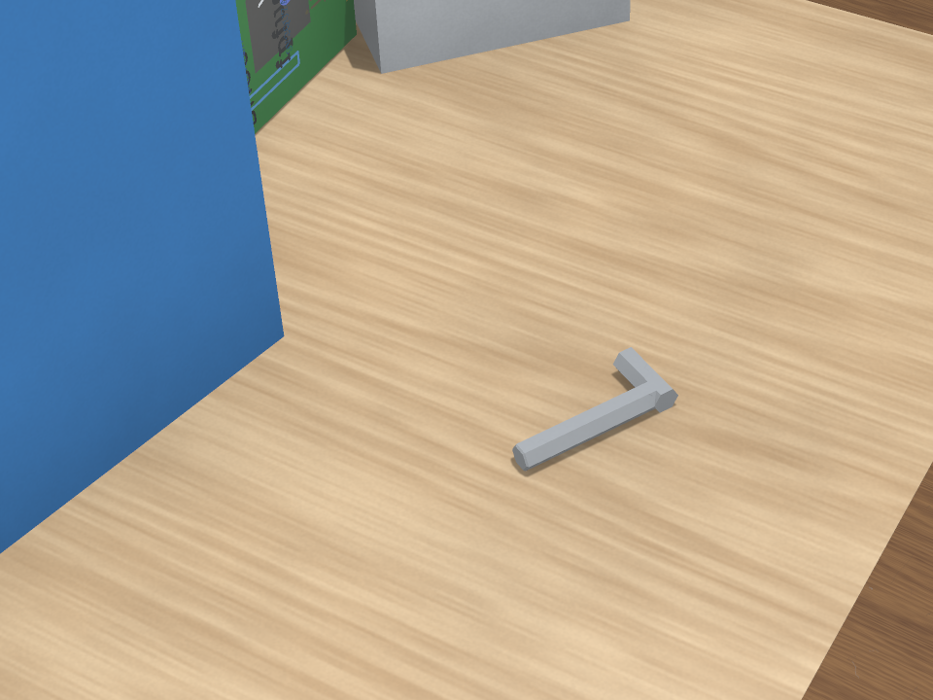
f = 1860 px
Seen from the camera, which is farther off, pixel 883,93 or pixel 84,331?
Pixel 883,93.
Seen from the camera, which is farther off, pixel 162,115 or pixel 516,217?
Pixel 516,217.
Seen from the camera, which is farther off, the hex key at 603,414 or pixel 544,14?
Pixel 544,14.
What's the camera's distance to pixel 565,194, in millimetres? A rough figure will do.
435 millimetres.
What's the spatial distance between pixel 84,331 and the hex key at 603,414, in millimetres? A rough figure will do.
104 millimetres.
